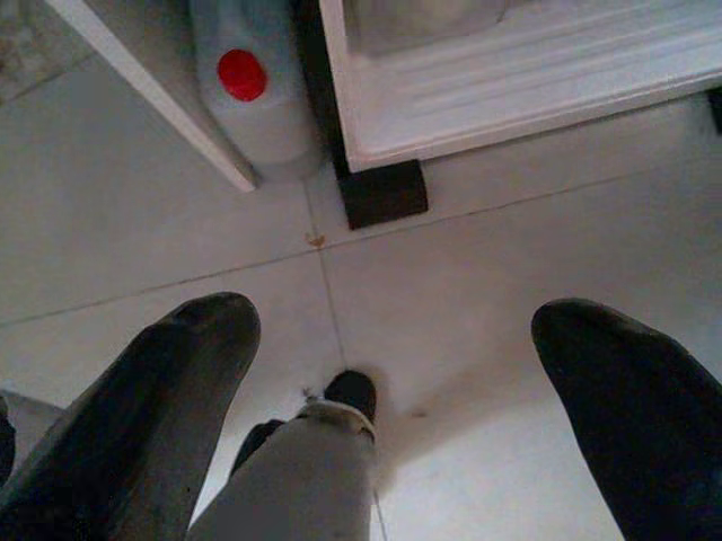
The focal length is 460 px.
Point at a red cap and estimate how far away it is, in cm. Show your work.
Position in the image: (241, 76)
Edges: (225, 86), (258, 63)
Size in the image = sqrt((258 - 225)^2 + (86 - 63)^2) = 40 px
True size ≈ 3.4 cm
Depth = focal length * true size / size in the image = 460 * 3.4 / 40 = 39.1 cm
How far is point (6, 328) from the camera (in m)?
0.62
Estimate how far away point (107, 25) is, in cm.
27.7
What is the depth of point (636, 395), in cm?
6.9
